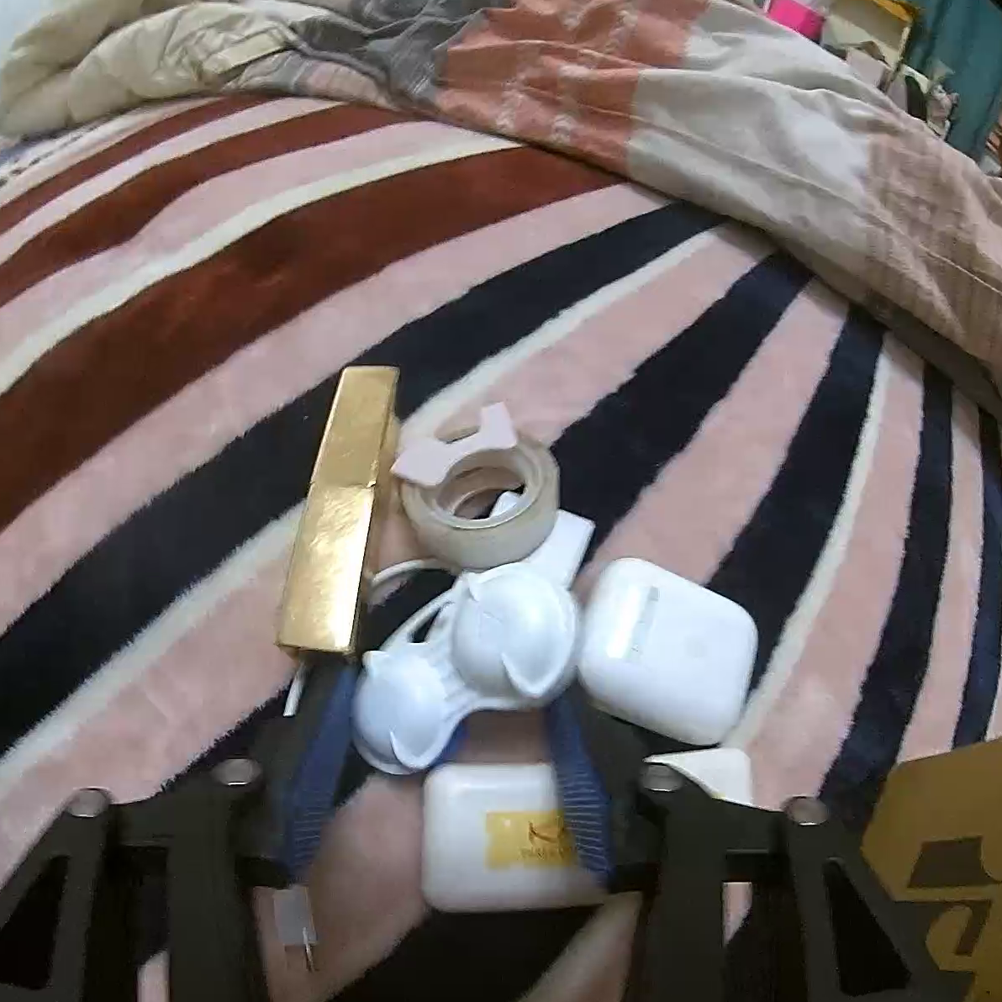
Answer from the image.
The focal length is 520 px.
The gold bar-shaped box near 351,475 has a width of two centimetres.
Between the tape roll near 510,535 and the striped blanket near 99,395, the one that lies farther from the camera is the striped blanket.
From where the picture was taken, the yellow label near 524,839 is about ten centimetres away.
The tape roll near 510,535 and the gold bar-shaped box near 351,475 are four centimetres apart.
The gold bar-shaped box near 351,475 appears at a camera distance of thirteen centimetres.
